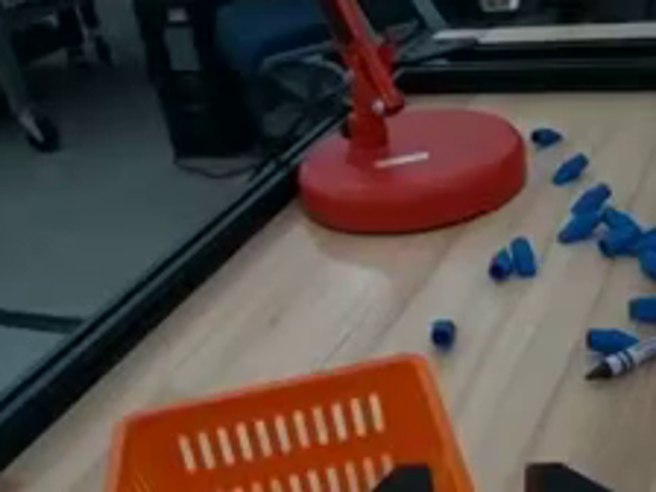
1. Find the distance between the spot at pixel (x=106, y=379) and the camera. [metres] Leave out the unit.
0.482
2. Can you estimate how far the spot at pixel (x=566, y=39) is from the spot at pixel (x=253, y=16) in metres? Leave out the unit.
1.573
3. In this picture, how far from the camera is the spot at pixel (x=215, y=329) in metres? Leave out the unit.
0.505
